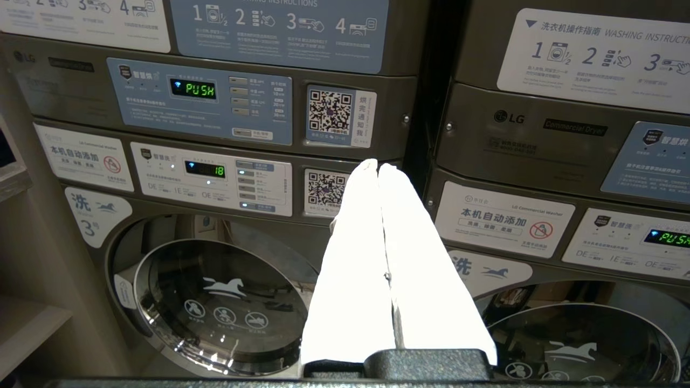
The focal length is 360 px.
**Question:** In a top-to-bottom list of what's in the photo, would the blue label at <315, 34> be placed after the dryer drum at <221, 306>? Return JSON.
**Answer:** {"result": "no"}

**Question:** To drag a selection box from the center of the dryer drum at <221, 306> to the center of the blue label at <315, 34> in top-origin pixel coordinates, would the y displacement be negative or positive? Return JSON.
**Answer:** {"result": "negative"}

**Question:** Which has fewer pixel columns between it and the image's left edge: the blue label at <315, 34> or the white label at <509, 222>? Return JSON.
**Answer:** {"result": "the blue label"}

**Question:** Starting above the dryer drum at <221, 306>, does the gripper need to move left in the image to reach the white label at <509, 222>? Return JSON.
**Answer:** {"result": "no"}

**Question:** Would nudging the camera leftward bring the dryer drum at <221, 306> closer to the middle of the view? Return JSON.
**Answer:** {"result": "yes"}

